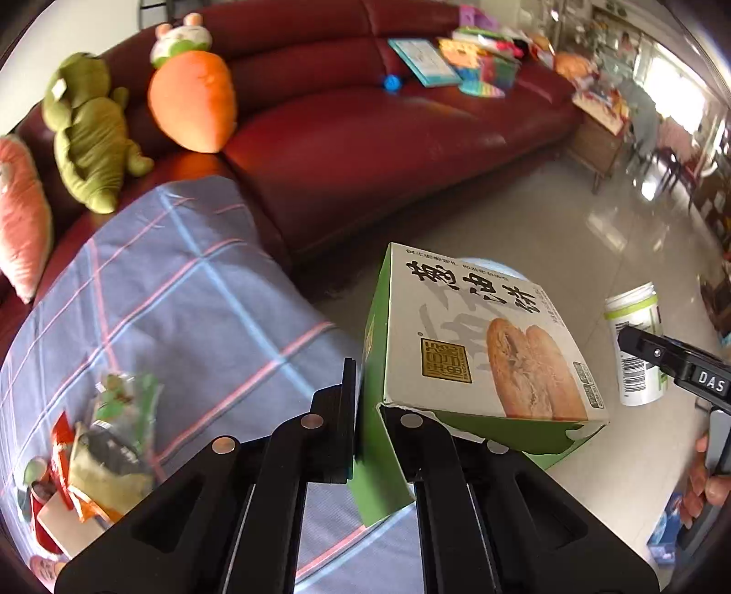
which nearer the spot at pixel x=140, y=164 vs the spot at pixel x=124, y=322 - the spot at pixel x=124, y=322
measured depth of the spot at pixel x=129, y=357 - 22.3 centimetres
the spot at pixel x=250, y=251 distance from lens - 30.3 centimetres
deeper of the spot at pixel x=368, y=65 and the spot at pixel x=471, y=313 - the spot at pixel x=368, y=65
